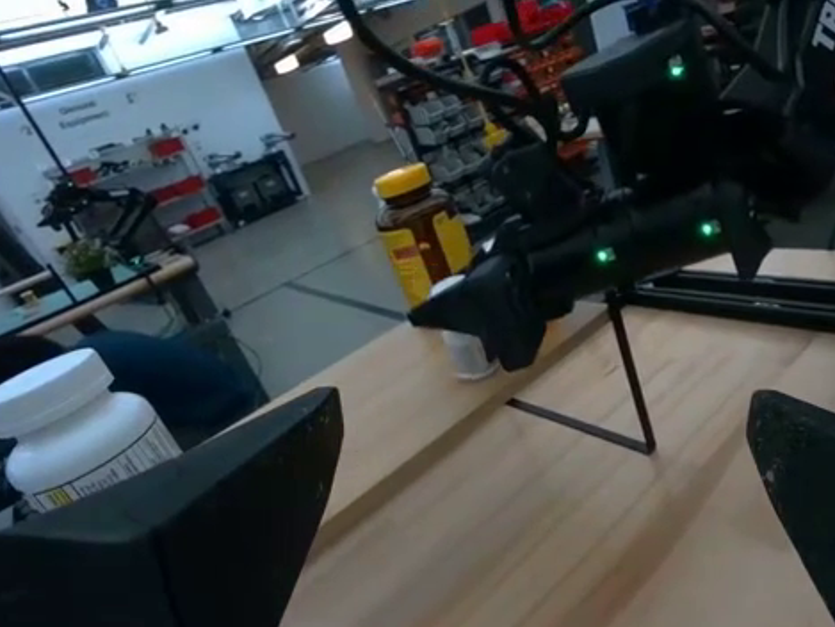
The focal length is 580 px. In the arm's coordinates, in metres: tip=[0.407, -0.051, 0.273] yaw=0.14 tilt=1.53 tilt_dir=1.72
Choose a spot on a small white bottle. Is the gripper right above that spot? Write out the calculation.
Small white bottle: pixel (95, 439)
Spot straight below the gripper: below the image
Offset right in the image ≈ -0.220 m
Offset up in the image ≈ 0.133 m
Image right, in the arm's axes = (cos(yaw), sin(yaw)) = (cos(0.14), sin(0.14)) = (0.990, 0.140)
Image up, in the arm's axes = (-sin(yaw), cos(yaw)) = (-0.140, 0.990)
Move = offset right * image right + offset up * image up = -0.220 * (0.990, 0.140) + 0.133 * (-0.140, 0.990) = (-0.236, 0.101) m
Target = tip + move = (0.407, -0.051) + (-0.236, 0.101) = (0.171, 0.050) m
Length of the move = sqrt((-0.236)^2 + 0.101^2) = 0.257 m
Lined up (within 0.02 m)? 0.257 >= 0.02, so no
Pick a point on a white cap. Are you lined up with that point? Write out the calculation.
White cap: pixel (43, 394)
Spot straight below the gripper: below the image
Offset right in the image ≈ -0.231 m
Offset up in the image ≈ 0.132 m
Image right, in the arm's axes = (cos(yaw), sin(yaw)) = (cos(0.14), sin(0.14)) = (0.990, 0.140)
Image up, in the arm's axes = (-sin(yaw), cos(yaw)) = (-0.140, 0.990)
Move = offset right * image right + offset up * image up = -0.231 * (0.990, 0.140) + 0.132 * (-0.140, 0.990) = (-0.247, 0.098) m
Target = tip + move = (0.407, -0.051) + (-0.247, 0.098) = (0.160, 0.047) m
Length of the move = sqrt((-0.247)^2 + 0.098^2) = 0.266 m
Lined up (within 0.02 m)? 0.266 >= 0.02, so no
